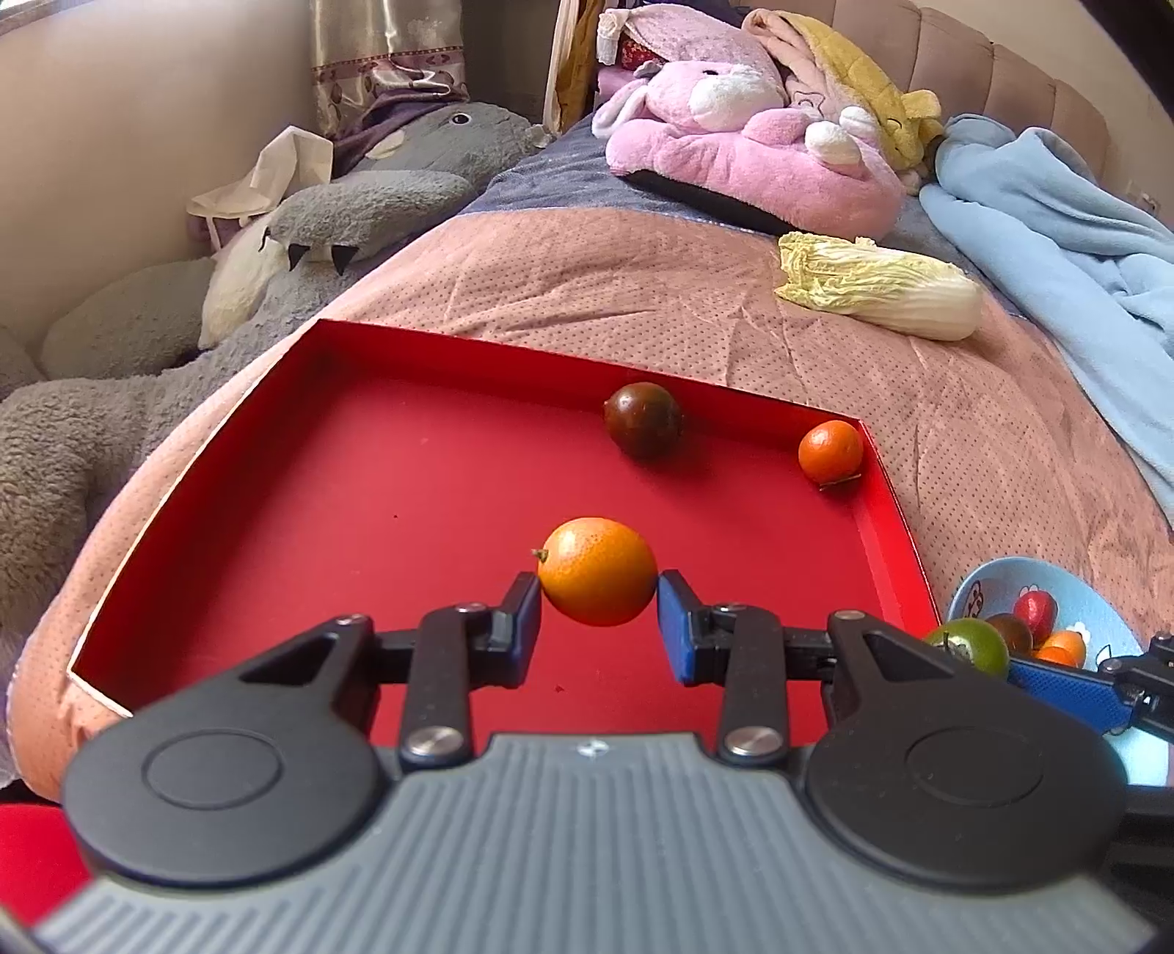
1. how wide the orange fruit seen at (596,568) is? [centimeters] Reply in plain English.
Best guess: 3.3 centimetres.
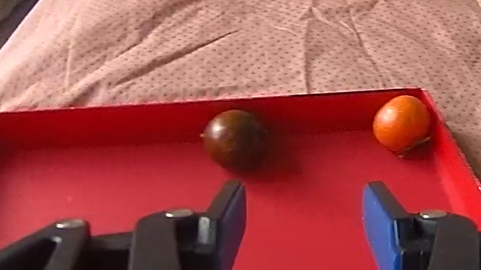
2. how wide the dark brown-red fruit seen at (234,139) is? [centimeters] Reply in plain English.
Best guess: 4.1 centimetres.
